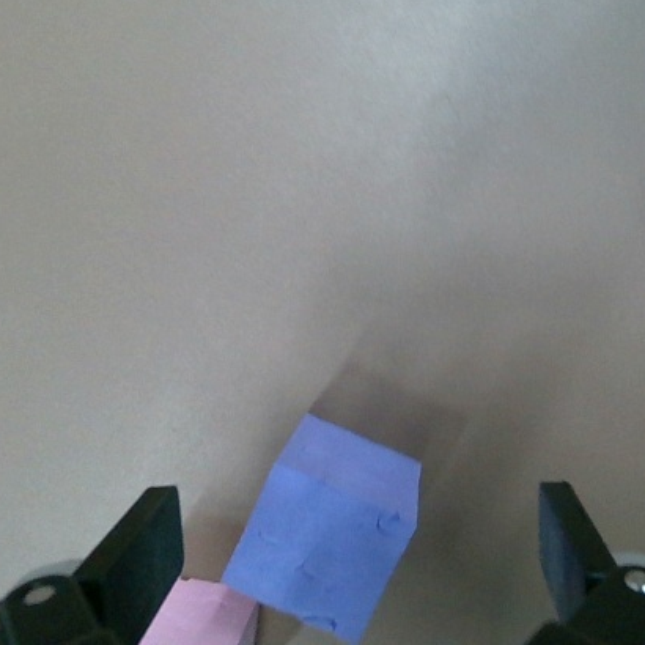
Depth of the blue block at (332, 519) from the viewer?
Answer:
Somewhere near 24.1cm.
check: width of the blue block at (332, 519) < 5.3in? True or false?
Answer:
True.
